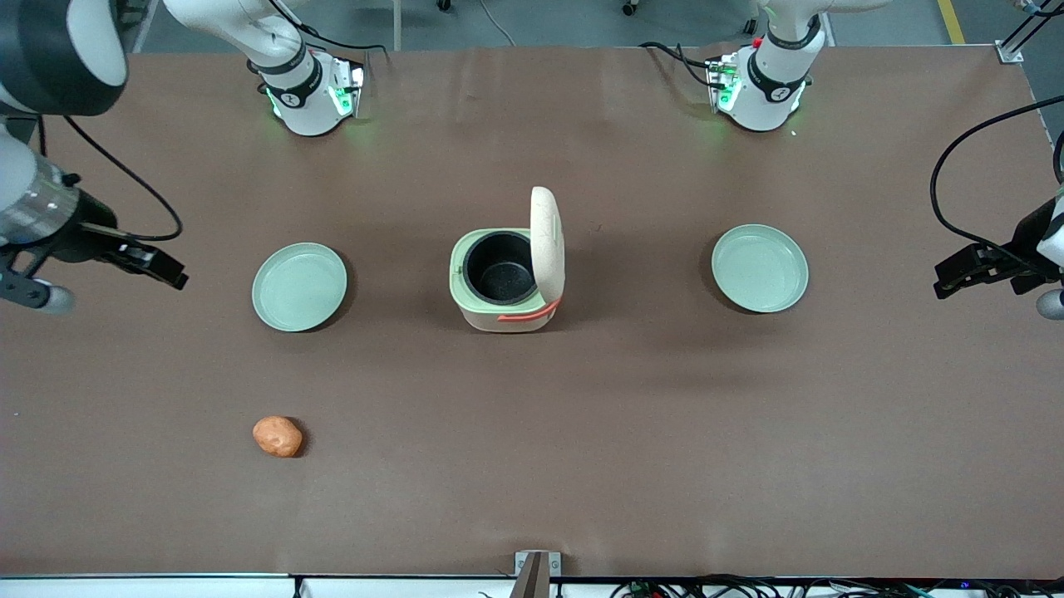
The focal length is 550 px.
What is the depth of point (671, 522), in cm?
98.2
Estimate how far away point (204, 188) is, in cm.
125.5
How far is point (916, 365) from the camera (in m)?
1.08
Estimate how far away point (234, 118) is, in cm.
132.2
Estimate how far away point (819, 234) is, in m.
1.18
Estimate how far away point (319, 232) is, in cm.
121.0
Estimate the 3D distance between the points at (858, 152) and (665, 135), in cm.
43.8
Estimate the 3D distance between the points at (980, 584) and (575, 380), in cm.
76.3
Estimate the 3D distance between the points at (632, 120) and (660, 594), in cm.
99.8
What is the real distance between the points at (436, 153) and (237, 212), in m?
0.47
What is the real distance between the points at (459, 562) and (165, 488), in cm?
56.7
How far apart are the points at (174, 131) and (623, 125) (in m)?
1.07
